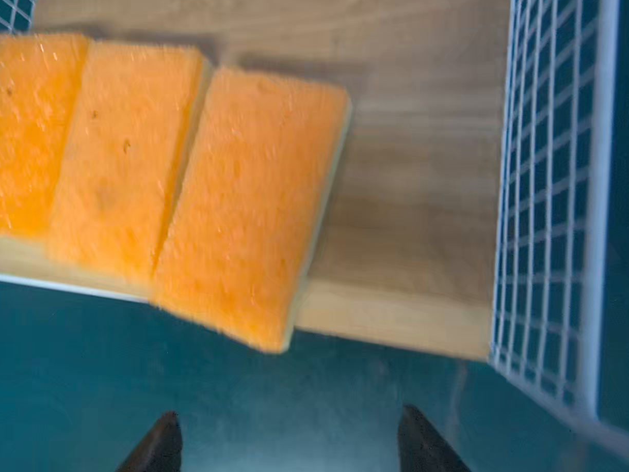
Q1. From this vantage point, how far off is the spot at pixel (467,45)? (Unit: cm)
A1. 18.1 cm.

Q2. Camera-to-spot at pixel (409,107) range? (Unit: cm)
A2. 17.7 cm.

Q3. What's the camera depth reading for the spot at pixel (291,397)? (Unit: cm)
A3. 18.0 cm.

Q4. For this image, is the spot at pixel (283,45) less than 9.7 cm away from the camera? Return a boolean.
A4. False

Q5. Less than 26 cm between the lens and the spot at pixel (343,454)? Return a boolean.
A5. True

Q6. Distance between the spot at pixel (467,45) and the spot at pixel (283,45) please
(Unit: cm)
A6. 9.5 cm.

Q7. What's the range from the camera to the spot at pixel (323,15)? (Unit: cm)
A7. 19.6 cm.

